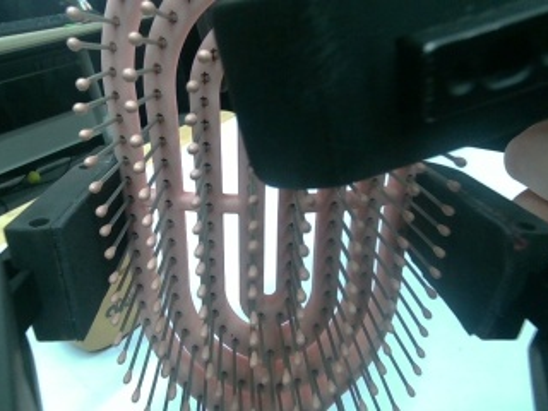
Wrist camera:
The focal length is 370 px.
Q1. Could you estimate how far pixel 509,218 is from the camera?
A1. Its depth is about 7.8 cm.

Q2. Does the photo show a pink brush? Write 1 for yes and 0 for no.
A2. 1

